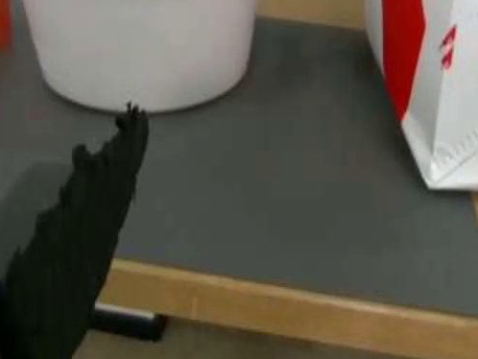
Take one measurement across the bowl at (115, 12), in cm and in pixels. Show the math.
True size ≈ 18.5 cm
Edge pixels: (26, 12), (254, 12)
Size in pixels = 254 − 26 = 228 px
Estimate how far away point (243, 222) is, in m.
0.308
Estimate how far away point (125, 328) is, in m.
1.264
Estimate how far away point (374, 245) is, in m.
0.304
